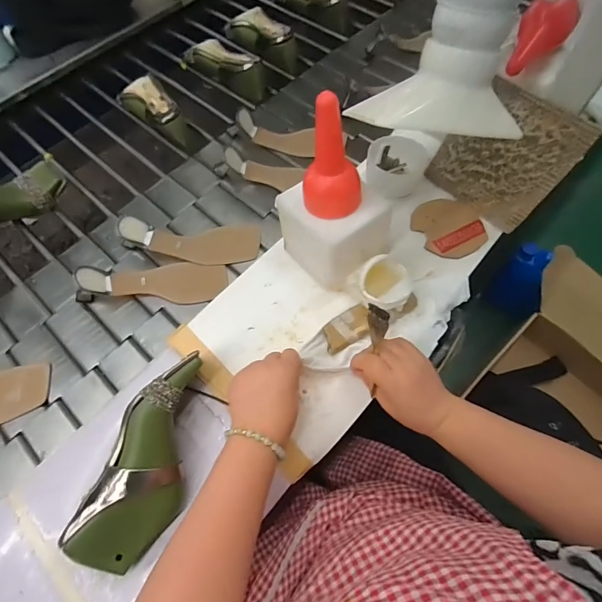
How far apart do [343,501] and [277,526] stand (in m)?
0.155

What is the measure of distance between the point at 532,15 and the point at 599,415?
69.2cm

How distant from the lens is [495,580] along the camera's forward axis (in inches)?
9.54

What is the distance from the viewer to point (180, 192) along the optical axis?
707mm

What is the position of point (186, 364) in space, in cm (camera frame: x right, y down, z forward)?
(-13.4, 7.5, 43.1)

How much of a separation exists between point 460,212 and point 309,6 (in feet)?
2.268

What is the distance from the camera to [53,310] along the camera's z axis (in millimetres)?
604

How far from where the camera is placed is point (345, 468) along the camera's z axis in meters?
0.599

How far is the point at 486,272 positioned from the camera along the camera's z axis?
1.235 metres

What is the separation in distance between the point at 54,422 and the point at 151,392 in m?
0.228

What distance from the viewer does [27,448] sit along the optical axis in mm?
508

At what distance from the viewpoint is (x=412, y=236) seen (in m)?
0.573

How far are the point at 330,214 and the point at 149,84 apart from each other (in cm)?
57.0

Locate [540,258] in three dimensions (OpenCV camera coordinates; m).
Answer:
(0.677, -0.121, 1.041)

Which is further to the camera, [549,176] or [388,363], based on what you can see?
[549,176]

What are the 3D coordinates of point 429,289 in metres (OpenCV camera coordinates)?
(0.185, -0.017, 0.529)

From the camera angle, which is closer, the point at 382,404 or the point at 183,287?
the point at 382,404

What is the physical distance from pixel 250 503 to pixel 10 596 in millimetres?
302

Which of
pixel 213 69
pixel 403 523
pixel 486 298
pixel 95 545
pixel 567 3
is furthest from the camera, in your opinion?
pixel 486 298

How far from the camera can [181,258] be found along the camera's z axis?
0.630m

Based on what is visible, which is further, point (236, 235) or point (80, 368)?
point (236, 235)

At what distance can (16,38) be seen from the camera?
823 mm

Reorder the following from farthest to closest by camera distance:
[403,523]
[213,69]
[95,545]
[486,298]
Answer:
[486,298]
[213,69]
[95,545]
[403,523]
